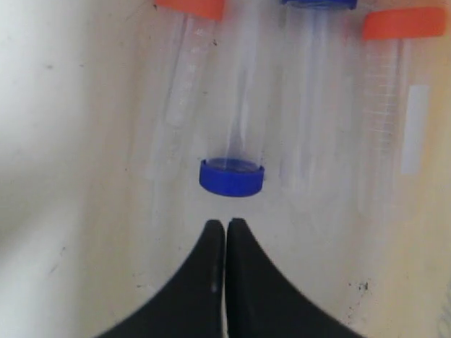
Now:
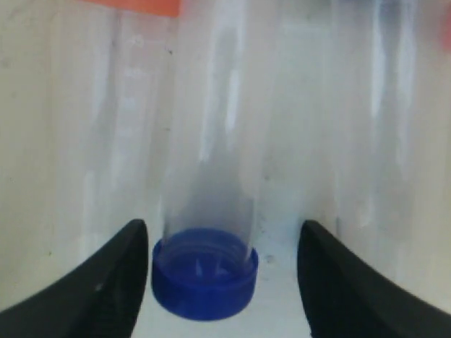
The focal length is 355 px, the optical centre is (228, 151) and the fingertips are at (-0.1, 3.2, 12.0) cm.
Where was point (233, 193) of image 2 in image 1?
[247, 142]
